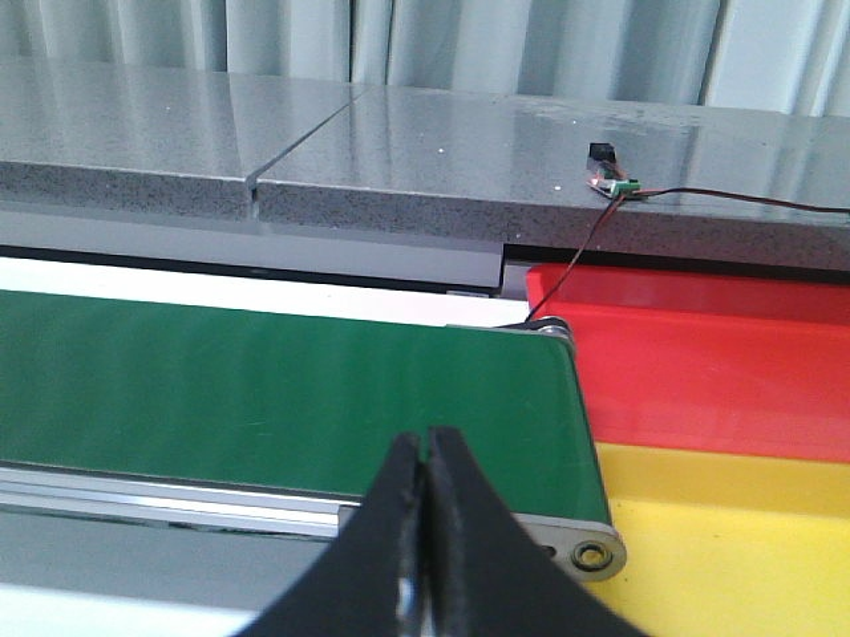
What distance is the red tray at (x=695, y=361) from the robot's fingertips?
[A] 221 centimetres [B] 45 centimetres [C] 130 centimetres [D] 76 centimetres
[B] 45 centimetres
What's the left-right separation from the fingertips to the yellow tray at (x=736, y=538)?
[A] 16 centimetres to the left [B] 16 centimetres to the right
[B] 16 centimetres to the right
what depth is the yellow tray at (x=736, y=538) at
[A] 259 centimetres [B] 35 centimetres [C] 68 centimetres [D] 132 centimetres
[B] 35 centimetres
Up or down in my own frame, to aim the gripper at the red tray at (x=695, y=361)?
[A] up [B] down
[B] down
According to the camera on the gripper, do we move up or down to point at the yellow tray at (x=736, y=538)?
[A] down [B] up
[A] down
